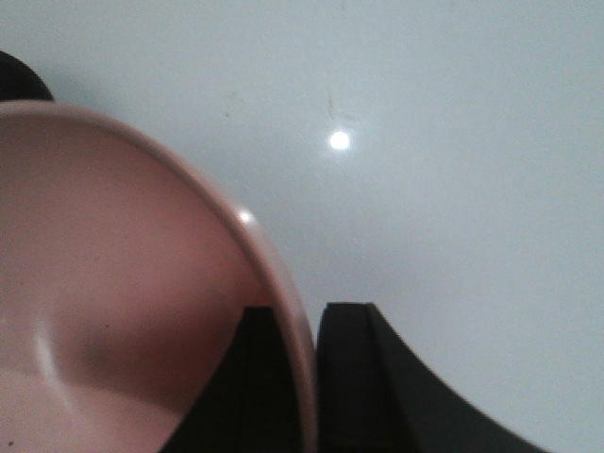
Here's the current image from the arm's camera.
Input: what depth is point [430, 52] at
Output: Roughly 33.9 cm from the viewpoint.
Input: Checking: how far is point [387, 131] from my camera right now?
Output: That's 31.8 cm.
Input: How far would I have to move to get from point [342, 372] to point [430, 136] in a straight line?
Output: They're about 25.2 cm apart.
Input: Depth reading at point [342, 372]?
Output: Estimated at 9.0 cm.
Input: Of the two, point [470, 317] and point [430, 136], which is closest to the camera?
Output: Point [470, 317] is closer to the camera.
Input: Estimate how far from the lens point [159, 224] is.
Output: Maybe 13.5 cm.
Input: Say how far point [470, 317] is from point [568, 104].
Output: The distance is about 16.4 cm.
